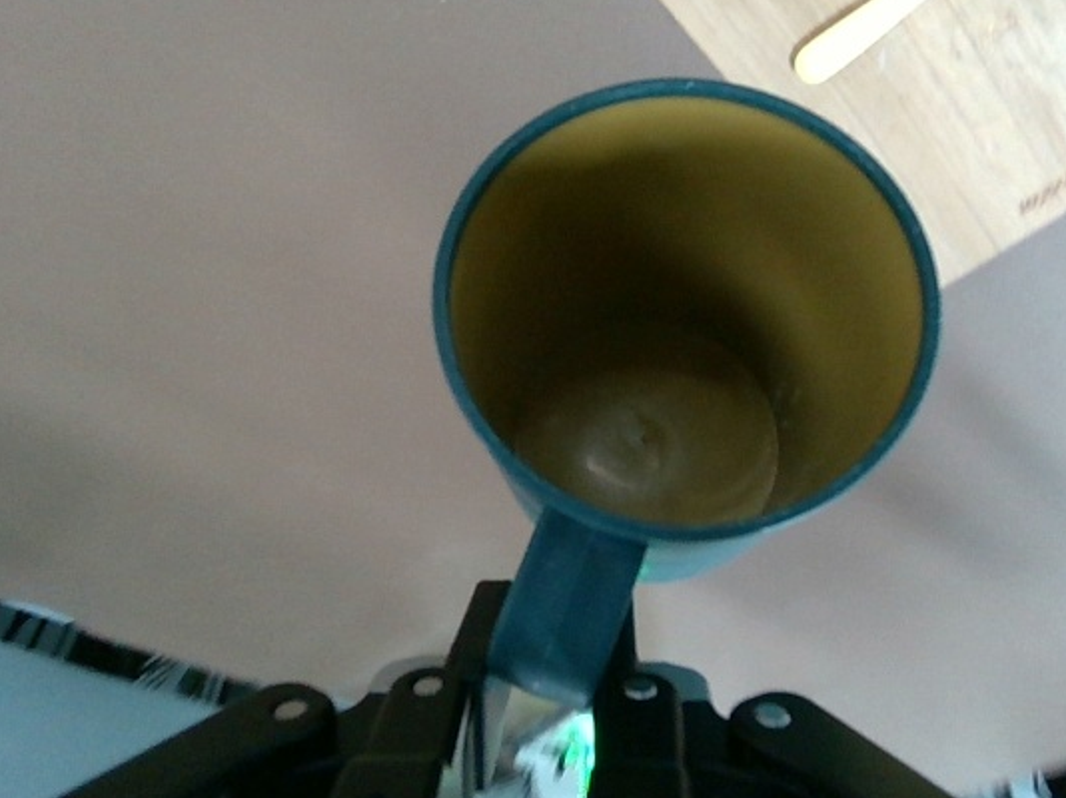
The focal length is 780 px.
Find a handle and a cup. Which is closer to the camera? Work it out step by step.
Handle: at (565, 605), depth ~ 11.6 cm
Cup: at (689, 304), depth ~ 17.5 cm
Compare the depths: 11.6 < 17.5
Closer to the camera: handle
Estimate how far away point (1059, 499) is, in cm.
72.7
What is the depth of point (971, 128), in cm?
44.3
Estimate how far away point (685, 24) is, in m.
0.393
